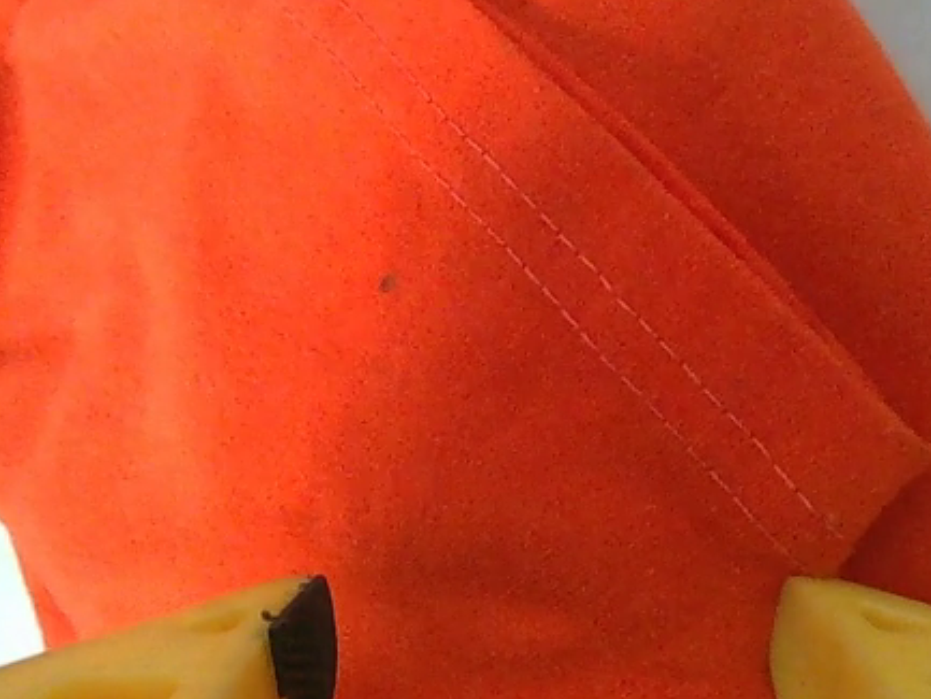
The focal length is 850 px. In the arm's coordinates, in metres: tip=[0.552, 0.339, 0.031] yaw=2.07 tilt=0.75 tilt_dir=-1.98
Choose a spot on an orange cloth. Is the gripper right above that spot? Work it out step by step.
Orange cloth: at (405, 192)
Going straight down, the gripper lands at: (556, 619)
Error right in the picture ≈ -0.018 m
Error up in the picture ≈ 0.050 m
Picture right, in the arm's axes = (cos(yaw), sin(yaw)) = (cos(2.07), sin(2.07)) = (-0.479, 0.878)
Picture up, in the arm's axes = (-sin(yaw), cos(yaw)) = (-0.878, -0.479)
Move = error right · picture right + error up · picture up = -0.018 · (-0.479, 0.878) + 0.050 · (-0.878, -0.479) = (-0.035, -0.040) m
Target = tip + move = (0.552, 0.339) + (-0.035, -0.040) = (0.517, 0.299) m
Distance to move = √((-0.035)² + (-0.040)²) = 0.053 m
Lined up (within 0.02 m)? 0.053 ≥ 0.02, so no
